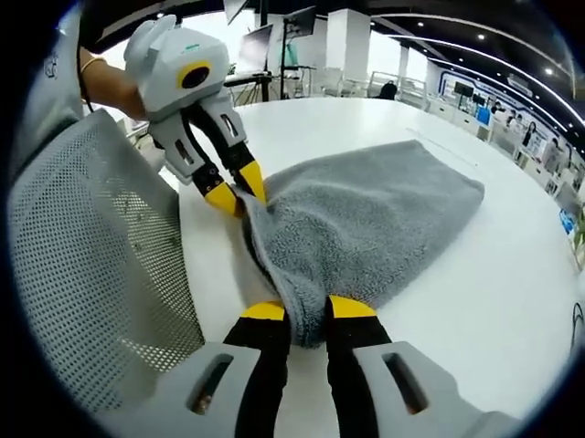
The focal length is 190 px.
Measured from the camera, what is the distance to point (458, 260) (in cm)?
14.6

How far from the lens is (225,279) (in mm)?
139

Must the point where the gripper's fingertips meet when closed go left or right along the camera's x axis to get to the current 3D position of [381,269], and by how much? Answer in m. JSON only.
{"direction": "right", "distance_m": 0.047}

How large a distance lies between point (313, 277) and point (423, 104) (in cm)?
303.4

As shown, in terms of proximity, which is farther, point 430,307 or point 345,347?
point 430,307

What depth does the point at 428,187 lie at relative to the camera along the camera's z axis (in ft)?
0.676

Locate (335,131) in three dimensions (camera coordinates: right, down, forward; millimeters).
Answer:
(68, -175, 384)

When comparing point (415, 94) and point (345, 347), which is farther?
point (415, 94)

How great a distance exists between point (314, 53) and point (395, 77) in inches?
101.45

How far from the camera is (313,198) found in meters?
0.173

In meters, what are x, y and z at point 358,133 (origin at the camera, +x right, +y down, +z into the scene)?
(0.122, -0.175, 0.386)

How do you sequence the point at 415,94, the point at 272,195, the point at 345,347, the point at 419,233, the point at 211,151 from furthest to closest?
the point at 415,94 > the point at 211,151 > the point at 272,195 > the point at 419,233 > the point at 345,347

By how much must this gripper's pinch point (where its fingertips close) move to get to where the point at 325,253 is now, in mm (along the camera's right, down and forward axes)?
(5, -27, 8)

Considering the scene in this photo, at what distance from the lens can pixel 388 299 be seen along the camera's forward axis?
4.81 inches

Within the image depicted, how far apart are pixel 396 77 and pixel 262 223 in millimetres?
3195

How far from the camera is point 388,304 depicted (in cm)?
12.3

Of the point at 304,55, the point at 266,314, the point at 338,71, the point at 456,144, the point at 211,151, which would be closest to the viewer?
the point at 266,314

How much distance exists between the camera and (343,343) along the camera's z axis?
0.064 m

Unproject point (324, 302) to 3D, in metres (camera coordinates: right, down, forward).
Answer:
(0.013, 0.053, 0.106)

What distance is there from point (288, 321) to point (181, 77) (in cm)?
17.1

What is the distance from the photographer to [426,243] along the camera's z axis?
14.9 centimetres

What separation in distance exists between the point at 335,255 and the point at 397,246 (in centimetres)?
5.5

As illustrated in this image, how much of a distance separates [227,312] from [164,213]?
0.147 metres

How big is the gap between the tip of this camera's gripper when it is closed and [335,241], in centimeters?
3.9

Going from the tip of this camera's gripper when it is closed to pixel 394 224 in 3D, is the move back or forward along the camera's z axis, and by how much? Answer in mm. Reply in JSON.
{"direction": "forward", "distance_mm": 33}

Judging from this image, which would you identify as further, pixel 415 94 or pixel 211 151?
pixel 415 94

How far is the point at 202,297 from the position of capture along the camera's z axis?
0.412 feet
